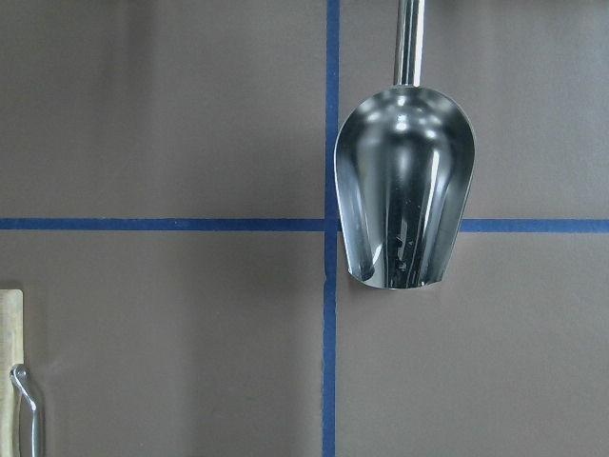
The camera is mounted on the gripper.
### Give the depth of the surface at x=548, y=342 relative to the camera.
The surface at x=548, y=342 sits about 33.4 cm away.

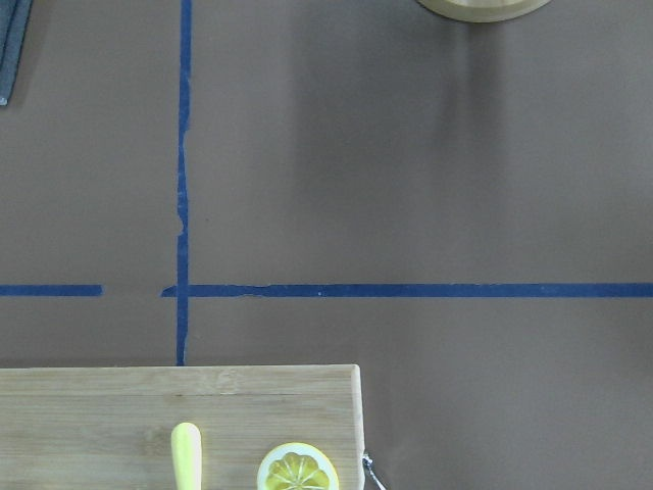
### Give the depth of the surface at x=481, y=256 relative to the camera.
The surface at x=481, y=256 sits about 34.8 cm away.

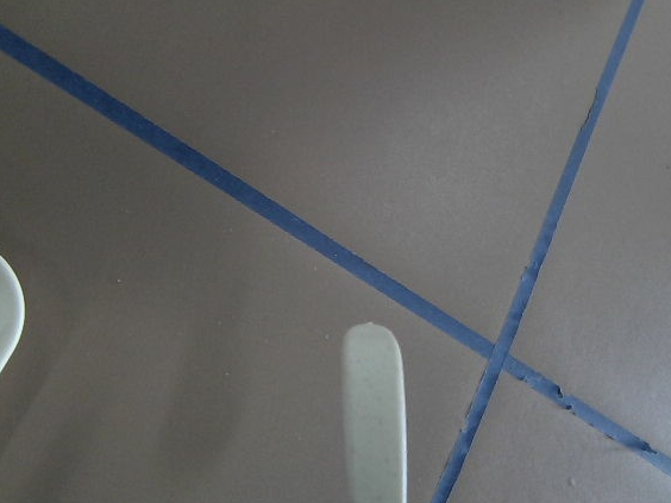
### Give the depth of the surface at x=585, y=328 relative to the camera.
The surface at x=585, y=328 sits about 34.3 cm away.

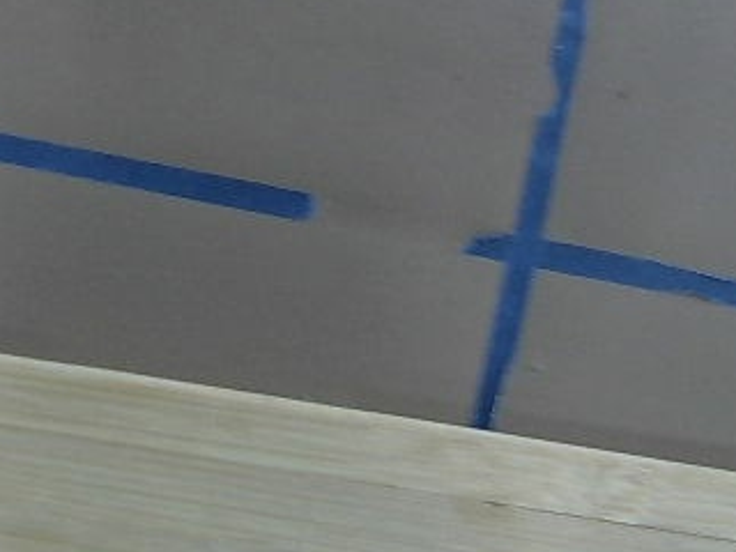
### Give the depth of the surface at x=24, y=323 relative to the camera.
The surface at x=24, y=323 sits about 36.9 cm away.

